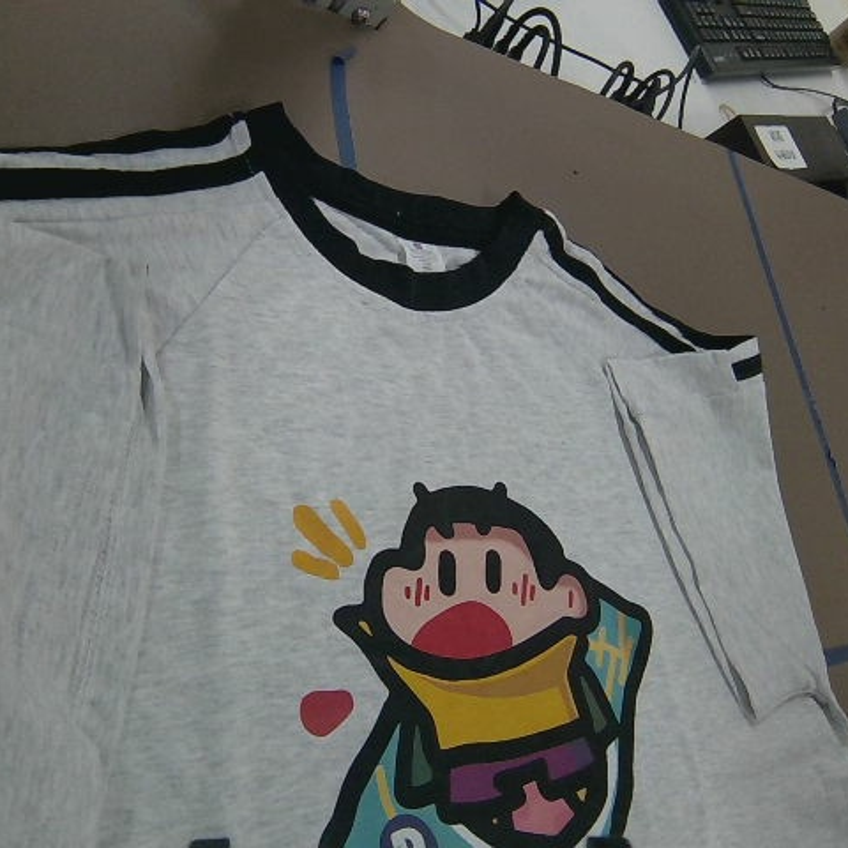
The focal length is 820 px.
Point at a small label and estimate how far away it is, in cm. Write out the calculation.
Pixel: (779, 142)
Endpoints: (769, 126), (792, 168)
Size in pixels = sqrt((792 - 769)**2 + (168 - 126)**2) = 48 px
Physical size ~ 5.1 cm
Distance from the camera = focal length * physical size / size in pixels = 820 * 5.1 / 48 = 87.1 cm
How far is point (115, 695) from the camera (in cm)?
26.9
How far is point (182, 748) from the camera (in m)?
0.275
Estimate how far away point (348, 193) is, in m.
0.408
